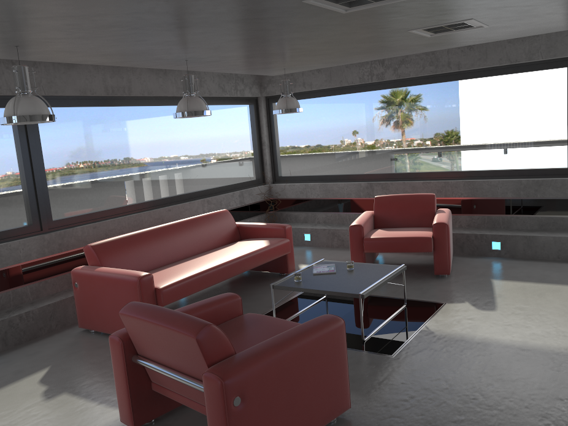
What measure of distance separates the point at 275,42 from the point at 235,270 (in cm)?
246

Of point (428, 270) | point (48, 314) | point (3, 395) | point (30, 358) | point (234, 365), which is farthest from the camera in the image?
point (428, 270)

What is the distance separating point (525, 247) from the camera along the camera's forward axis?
22.6 ft

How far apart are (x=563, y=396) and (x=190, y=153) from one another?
5.85 meters

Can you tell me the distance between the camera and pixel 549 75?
6.94 metres

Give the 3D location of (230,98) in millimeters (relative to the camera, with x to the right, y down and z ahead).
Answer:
(-841, -1818, 8630)

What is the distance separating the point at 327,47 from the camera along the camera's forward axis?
5423mm

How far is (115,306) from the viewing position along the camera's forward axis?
516 centimetres

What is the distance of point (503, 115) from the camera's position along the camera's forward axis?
7316mm

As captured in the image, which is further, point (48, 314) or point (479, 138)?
point (479, 138)

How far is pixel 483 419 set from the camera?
3.36m

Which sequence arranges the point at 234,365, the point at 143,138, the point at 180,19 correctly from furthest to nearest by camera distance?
the point at 143,138 → the point at 180,19 → the point at 234,365

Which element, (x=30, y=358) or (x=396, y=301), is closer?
(x=30, y=358)

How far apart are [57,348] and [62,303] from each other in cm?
69

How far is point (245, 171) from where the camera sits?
9083 millimetres

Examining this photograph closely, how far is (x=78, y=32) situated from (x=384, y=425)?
3.29m

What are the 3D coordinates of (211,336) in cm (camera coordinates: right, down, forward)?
(-39, 66, 289)

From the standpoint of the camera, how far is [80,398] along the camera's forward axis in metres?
4.09

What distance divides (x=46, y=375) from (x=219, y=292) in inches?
93.4

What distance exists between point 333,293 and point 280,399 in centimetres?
187

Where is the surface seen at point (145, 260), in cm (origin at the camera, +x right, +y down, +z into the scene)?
(-152, 52, 594)

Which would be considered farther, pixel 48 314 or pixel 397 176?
pixel 397 176

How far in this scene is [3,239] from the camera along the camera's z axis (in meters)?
5.61
